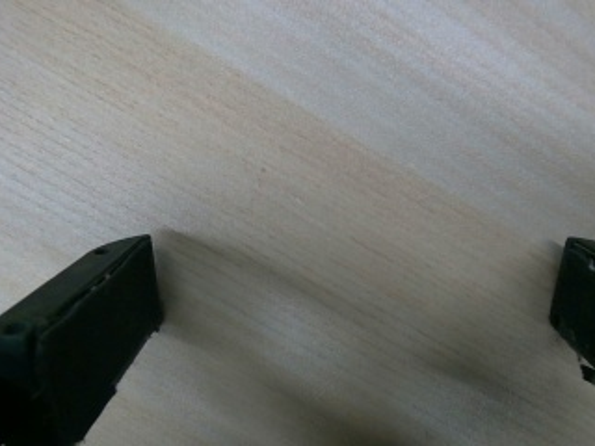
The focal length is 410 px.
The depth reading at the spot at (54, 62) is 9.5cm.
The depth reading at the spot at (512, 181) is 9.2cm.
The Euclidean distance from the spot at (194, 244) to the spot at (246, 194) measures 1.7cm.
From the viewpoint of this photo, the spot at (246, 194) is 9.5cm away.
